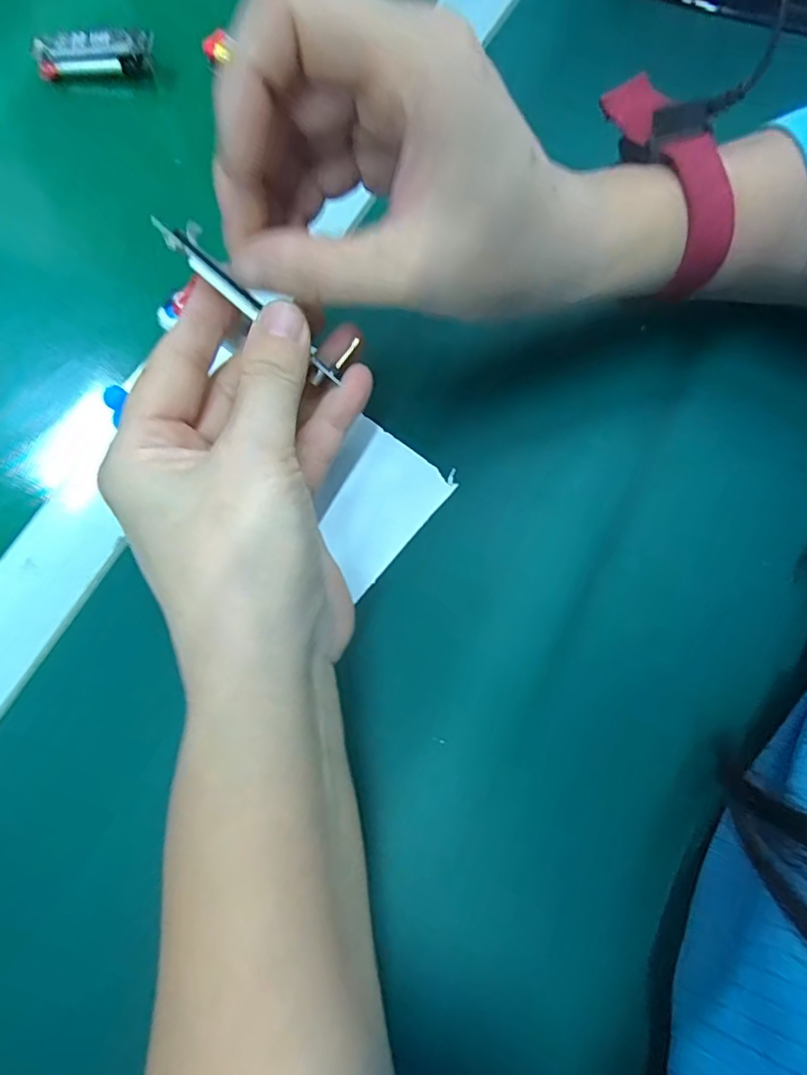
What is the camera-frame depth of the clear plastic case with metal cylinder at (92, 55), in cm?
30.7
